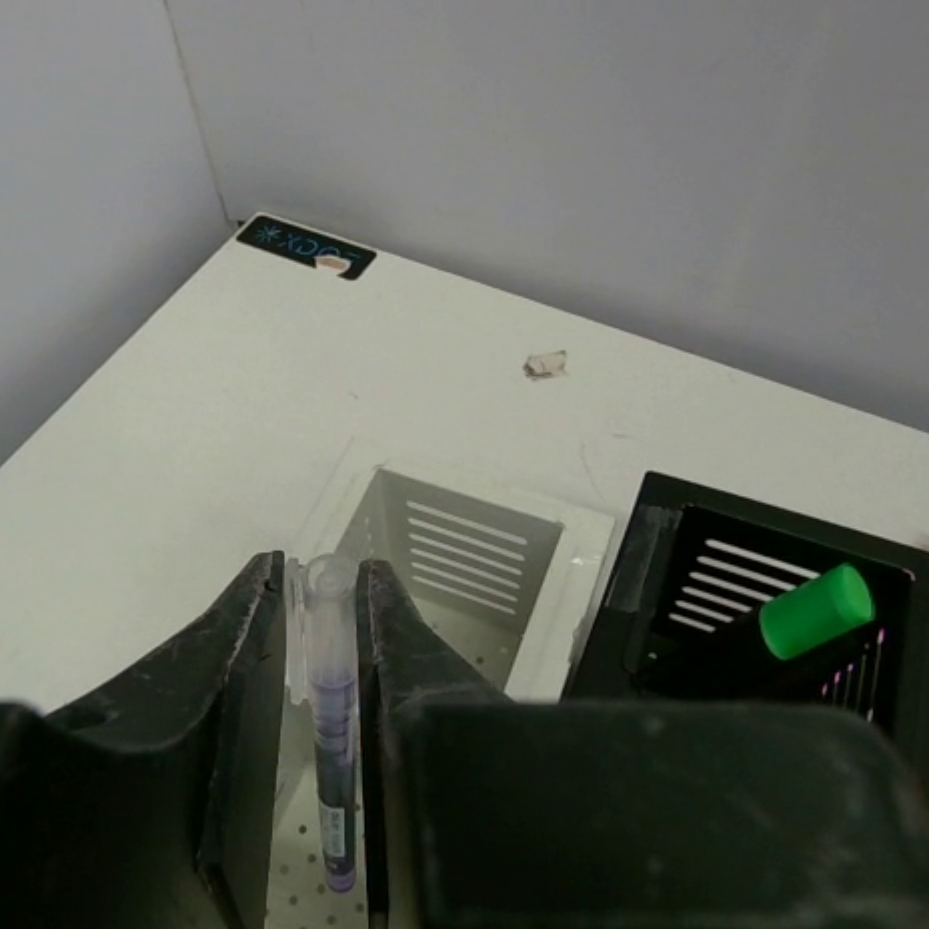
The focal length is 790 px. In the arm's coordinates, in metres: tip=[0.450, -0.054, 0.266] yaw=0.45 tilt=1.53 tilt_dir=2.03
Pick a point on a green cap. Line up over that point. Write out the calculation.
Green cap: at (815, 609)
Going straight down, the gripper lands at: (370, 862)
Offset right in the picture ≈ 0.156 m
Offset up in the picture ≈ 0.051 m
Picture right, in the arm's axes = (cos(yaw), sin(yaw)) = (cos(0.45), sin(0.45)) = (0.900, 0.435)
Picture up, in the arm's axes = (-sin(yaw), cos(yaw)) = (-0.435, 0.900)
Move = offset right × picture right + offset up × picture up = 0.156 × (0.900, 0.435) + 0.051 × (-0.435, 0.900) = (0.118, 0.114) m
New position = tip + move = (0.450, -0.054) + (0.118, 0.114) = (0.568, 0.060) m
Length of the move = √(0.118² + 0.114²) = 0.164 m
Lined up to begin with (within 0.02 m)? 0.164 ≥ 0.02, so no
